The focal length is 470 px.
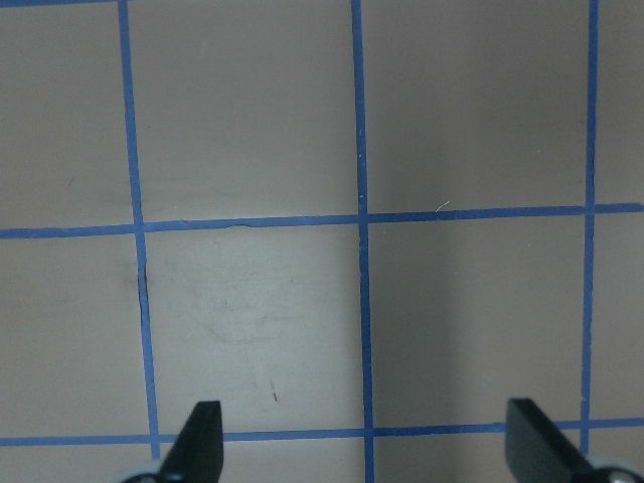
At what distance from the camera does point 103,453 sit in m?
0.525

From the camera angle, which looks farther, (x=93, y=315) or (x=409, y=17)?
(x=93, y=315)

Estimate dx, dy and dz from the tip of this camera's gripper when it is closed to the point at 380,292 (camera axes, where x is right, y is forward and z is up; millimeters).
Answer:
(47, 344, 2)

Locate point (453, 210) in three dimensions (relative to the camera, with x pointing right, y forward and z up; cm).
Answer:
(13.5, 49.5, 3.2)

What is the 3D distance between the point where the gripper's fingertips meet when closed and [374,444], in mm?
401

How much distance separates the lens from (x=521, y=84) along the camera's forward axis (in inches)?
18.97

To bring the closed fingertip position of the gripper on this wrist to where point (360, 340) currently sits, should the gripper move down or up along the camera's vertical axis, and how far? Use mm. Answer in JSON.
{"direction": "down", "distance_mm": 51}

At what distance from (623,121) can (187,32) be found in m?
0.462

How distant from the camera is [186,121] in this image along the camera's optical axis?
1.603ft

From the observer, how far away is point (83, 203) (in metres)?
0.498

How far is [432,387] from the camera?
1.686 ft

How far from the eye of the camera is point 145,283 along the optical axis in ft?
1.660

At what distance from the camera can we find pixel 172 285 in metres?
0.506

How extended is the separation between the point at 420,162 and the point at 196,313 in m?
0.290

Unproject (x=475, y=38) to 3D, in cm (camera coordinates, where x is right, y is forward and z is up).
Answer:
(15.3, 47.8, 20.8)

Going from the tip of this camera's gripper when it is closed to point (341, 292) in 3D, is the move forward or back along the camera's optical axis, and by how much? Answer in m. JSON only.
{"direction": "forward", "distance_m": 0.345}

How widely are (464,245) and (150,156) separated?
34.7cm

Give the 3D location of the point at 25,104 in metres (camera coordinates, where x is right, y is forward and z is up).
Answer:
(-0.317, 0.488, 0.144)

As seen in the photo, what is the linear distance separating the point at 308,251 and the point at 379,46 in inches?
8.85

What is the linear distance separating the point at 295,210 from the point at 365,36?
0.635ft

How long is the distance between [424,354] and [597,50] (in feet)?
1.200

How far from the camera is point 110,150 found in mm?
492

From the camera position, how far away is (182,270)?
1.654 feet

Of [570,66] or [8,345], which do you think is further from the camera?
[8,345]
